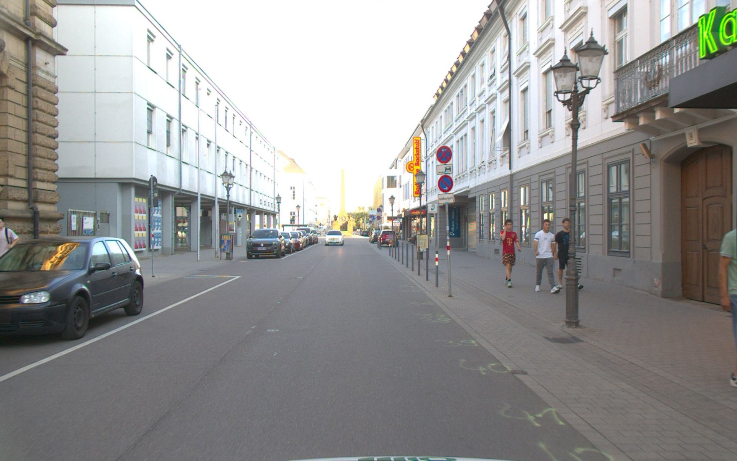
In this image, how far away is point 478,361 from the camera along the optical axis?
7.39 m

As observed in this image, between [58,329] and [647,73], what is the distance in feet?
40.0

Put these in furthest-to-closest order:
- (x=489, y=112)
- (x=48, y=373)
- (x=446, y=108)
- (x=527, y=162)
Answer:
(x=446, y=108) → (x=489, y=112) → (x=527, y=162) → (x=48, y=373)

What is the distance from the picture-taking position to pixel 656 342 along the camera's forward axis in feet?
28.3

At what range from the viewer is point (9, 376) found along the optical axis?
22.2 ft

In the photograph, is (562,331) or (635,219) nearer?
(562,331)

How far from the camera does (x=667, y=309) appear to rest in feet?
39.9

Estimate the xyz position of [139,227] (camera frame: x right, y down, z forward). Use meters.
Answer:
(-11.82, 0.04, 31.22)

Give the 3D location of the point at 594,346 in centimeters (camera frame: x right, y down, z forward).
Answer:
(307, 160, 868)

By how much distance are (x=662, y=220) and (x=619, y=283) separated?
8.92 ft

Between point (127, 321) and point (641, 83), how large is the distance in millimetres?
11522

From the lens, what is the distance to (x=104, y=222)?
28.2 metres

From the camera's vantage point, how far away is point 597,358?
7764mm

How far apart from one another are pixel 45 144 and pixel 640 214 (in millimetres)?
18380

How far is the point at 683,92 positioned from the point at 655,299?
5550 mm

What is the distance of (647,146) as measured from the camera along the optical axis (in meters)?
14.6

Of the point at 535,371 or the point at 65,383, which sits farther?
the point at 535,371

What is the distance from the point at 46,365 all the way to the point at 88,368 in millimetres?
647

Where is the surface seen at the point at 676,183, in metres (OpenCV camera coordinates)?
(7.01, -0.96, 14.37)

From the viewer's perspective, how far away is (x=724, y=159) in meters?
12.8

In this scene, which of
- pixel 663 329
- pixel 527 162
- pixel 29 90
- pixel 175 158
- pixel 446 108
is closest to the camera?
pixel 663 329

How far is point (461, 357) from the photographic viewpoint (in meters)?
7.61

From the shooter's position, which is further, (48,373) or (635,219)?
(635,219)
